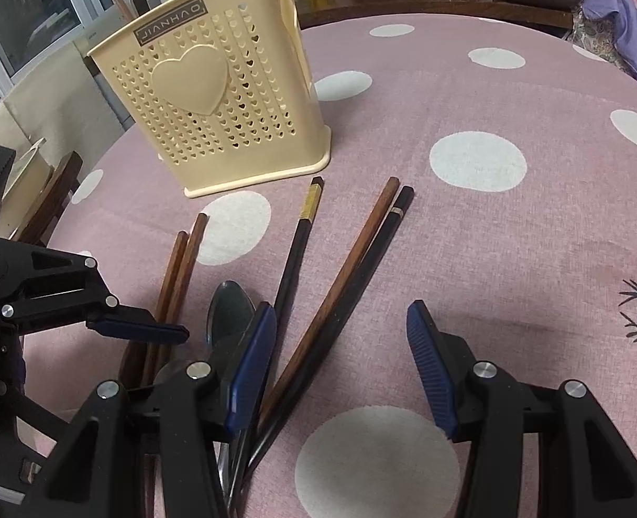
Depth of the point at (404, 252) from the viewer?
17.6 centimeters

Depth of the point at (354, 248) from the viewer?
18.4 centimeters

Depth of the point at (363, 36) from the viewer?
40.1 centimeters

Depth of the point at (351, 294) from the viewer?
16.8 centimeters

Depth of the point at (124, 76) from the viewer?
16.6 centimeters

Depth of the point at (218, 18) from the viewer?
13.9 centimeters

